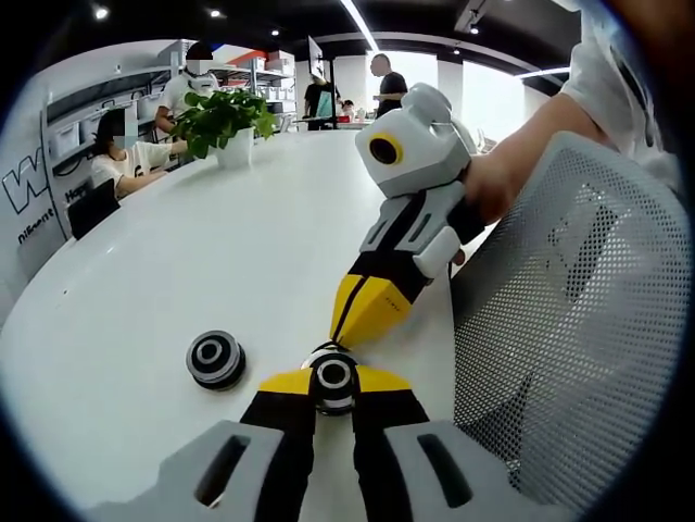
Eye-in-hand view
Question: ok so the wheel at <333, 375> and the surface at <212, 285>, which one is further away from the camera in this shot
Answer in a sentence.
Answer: Seen from the camera, of the wheel at <333, 375> and the surface at <212, 285> the further one is the surface at <212, 285>.

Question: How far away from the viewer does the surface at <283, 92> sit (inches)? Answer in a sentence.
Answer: The camera sees the surface at <283, 92> at a depth of 126.9 inches.

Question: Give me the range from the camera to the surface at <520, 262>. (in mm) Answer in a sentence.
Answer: The distance from the camera to the surface at <520, 262> is 149 millimeters.

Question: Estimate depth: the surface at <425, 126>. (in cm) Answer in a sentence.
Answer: From where the picture was taken, the surface at <425, 126> is about 13.1 centimeters away.

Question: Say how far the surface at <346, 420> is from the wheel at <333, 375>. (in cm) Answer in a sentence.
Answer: The surface at <346, 420> and the wheel at <333, 375> are 3.0 centimeters apart.

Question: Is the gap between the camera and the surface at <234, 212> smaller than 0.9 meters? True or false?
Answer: true

